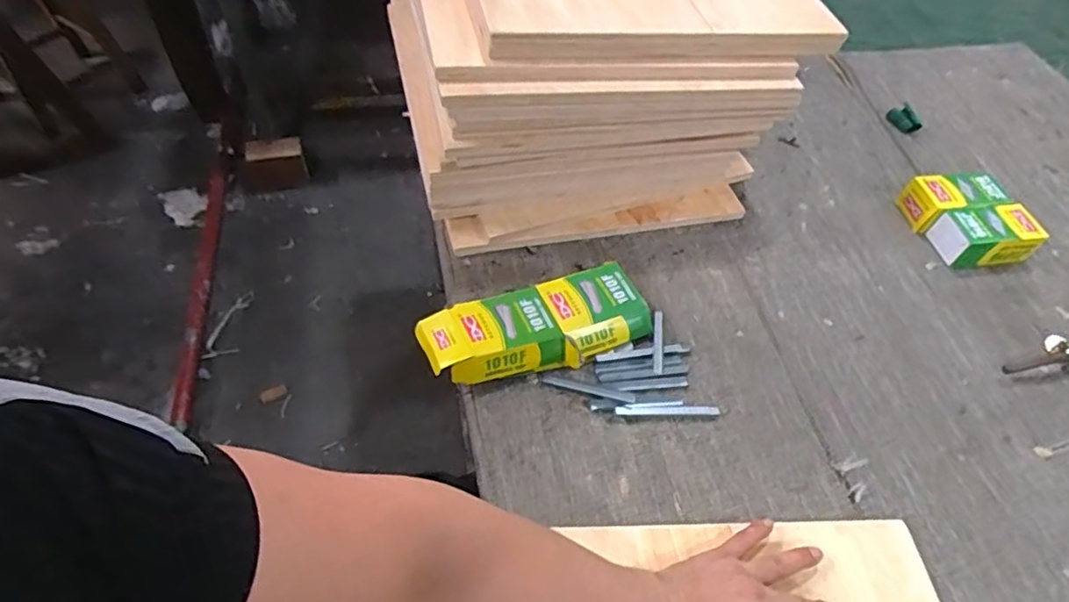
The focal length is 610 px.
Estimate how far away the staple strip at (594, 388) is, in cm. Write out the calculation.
Edges: (540, 378), (636, 400)
Actual span ~ 10.6 cm
Apparent span = sqrt((636 - 540)**2 + (400 - 378)**2) = 98 px
Distance = focal length * actual span / apparent span = 610 * 10.6 / 98 = 66.0 cm
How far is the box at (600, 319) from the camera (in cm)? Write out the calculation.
Edges: (558, 327), (642, 296)
Actual span ~ 10.4 cm
Apparent span = sqrt((642 - 558)**2 + (327 - 296)**2) = 90 px
Distance = focal length * actual span / apparent span = 610 * 10.4 / 90 = 70.5 cm
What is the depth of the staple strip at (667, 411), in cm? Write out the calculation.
Edges: (614, 411), (719, 411)
Actual span ~ 11.3 cm
Apparent span = 719 - 614 = 105 px
Distance = focal length * actual span / apparent span = 610 * 11.3 / 105 = 65.6 cm
